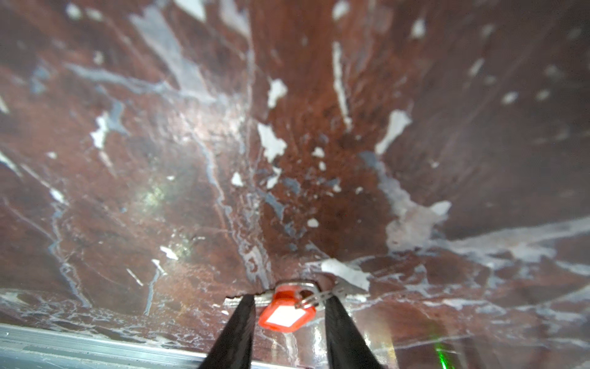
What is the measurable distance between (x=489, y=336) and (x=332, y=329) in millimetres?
97

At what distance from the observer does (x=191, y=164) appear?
5.8cm

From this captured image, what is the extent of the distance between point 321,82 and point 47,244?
0.131 meters

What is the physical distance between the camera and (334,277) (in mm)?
87

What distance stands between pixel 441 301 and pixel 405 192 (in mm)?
67

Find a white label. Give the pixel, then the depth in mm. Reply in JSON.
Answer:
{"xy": [286, 311], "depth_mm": 100}

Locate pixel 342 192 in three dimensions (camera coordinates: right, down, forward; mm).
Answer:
(16, 2, 59)

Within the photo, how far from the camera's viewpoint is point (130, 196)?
0.068m

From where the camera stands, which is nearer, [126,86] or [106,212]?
[126,86]

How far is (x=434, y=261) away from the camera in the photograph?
0.245 feet

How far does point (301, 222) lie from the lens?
6.8 cm

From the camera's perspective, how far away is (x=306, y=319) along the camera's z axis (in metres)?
0.104

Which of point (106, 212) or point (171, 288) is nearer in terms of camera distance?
point (106, 212)

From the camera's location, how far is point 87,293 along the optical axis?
0.123 meters

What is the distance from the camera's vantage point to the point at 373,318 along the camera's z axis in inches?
4.24

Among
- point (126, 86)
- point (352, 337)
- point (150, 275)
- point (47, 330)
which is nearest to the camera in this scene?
point (126, 86)

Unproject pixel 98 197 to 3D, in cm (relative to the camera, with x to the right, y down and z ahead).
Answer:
(-6.4, 0.4, 7.0)

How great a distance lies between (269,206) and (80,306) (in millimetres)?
164
